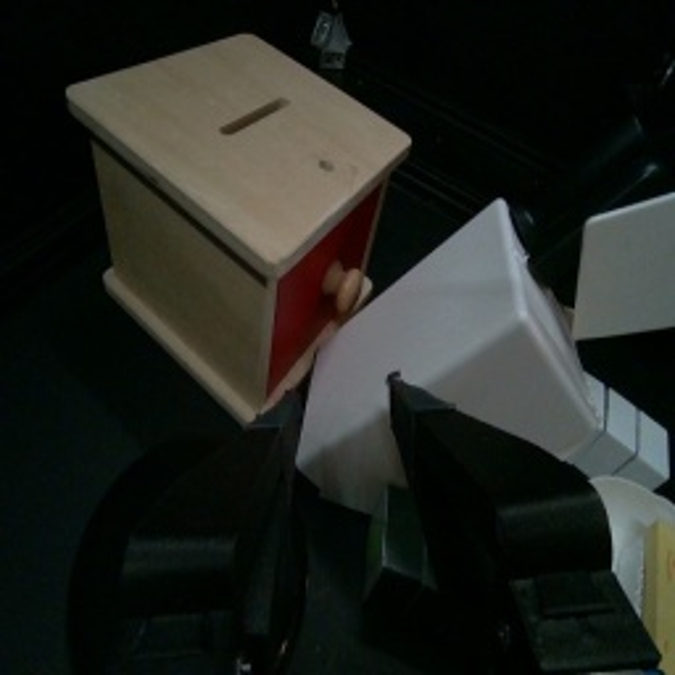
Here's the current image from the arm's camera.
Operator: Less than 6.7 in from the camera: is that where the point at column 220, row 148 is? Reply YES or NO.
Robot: NO
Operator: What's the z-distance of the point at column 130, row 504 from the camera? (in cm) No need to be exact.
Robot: About 23 cm
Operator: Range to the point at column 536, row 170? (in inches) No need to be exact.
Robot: About 21 in
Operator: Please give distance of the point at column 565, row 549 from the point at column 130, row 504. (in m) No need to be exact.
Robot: About 0.22 m
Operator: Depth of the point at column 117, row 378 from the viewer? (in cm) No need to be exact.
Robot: About 27 cm
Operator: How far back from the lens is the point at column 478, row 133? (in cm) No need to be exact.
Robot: About 57 cm
